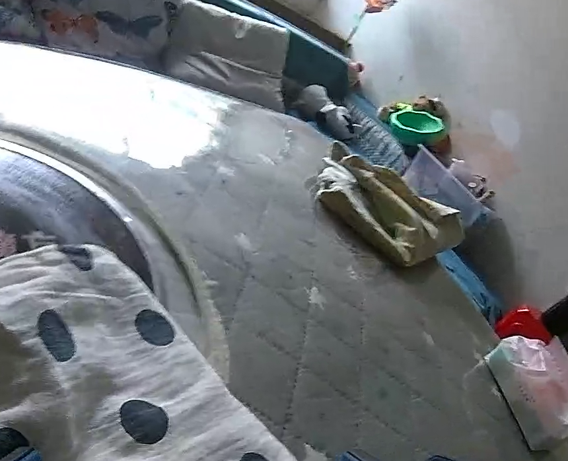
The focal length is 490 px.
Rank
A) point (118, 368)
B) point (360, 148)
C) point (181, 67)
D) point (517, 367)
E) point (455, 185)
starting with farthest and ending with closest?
point (360, 148) > point (455, 185) > point (181, 67) > point (517, 367) > point (118, 368)

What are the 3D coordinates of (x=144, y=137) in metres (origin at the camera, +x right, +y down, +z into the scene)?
(-0.128, -0.091, 0.449)

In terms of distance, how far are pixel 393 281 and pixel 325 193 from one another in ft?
0.413

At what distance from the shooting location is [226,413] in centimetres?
20.1

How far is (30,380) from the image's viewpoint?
0.140m

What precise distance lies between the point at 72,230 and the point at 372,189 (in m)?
0.432

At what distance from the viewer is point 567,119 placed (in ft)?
6.593

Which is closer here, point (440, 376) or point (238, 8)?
point (440, 376)

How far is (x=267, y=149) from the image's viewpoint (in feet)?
2.042

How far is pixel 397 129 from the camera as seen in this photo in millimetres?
2420

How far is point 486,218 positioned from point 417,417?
2.029 metres

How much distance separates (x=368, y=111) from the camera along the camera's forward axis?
2.712 meters

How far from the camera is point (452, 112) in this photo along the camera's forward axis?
2.496 meters

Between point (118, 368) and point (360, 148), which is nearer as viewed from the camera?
point (118, 368)

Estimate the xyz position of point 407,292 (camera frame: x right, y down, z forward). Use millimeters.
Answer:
(137, 64, 529)

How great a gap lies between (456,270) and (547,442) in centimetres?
171.6

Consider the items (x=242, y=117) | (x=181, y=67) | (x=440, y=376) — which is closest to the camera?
(x=440, y=376)

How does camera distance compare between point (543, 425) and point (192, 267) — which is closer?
point (192, 267)

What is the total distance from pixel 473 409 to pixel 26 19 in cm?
170.5

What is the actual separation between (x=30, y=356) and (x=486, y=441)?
394mm

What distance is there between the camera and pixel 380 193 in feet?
2.079

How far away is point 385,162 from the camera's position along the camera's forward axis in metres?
2.474

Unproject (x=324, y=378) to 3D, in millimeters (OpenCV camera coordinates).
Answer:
(28, 96, 316)
